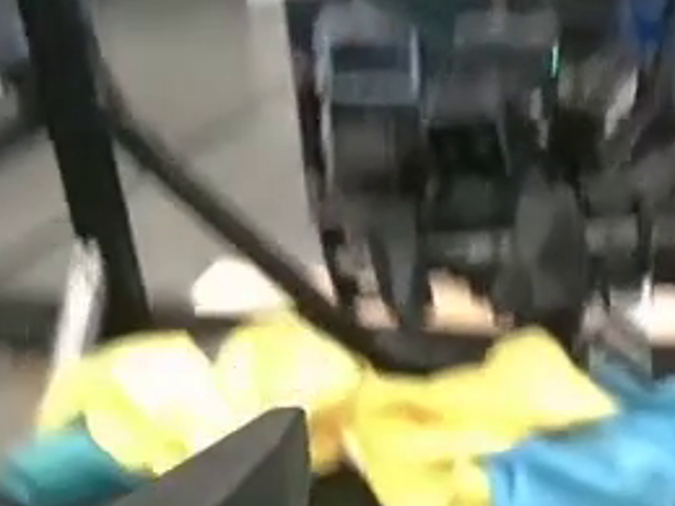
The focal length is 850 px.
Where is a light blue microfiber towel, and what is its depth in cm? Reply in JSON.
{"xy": [595, 486], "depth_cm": 48.9}
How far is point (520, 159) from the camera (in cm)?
45.9
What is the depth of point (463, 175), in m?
0.467
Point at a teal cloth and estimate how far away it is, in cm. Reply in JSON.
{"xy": [61, 476], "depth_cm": 56.4}
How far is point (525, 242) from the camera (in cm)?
44.2
